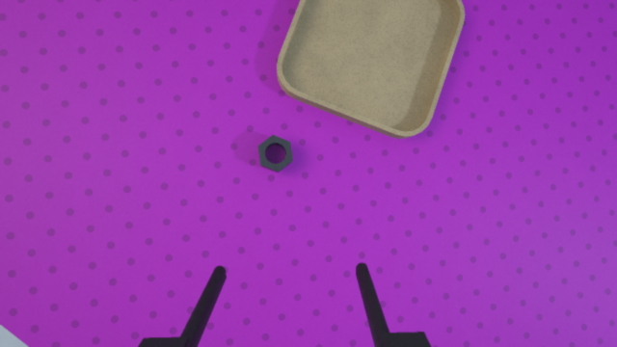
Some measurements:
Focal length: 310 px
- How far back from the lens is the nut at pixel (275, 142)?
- 367 millimeters.
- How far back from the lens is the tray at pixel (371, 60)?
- 404 millimeters.
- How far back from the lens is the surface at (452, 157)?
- 412 millimeters.
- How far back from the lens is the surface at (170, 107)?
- 377 millimeters.
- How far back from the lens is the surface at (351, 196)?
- 394 millimeters.
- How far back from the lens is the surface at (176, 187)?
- 372 millimeters.
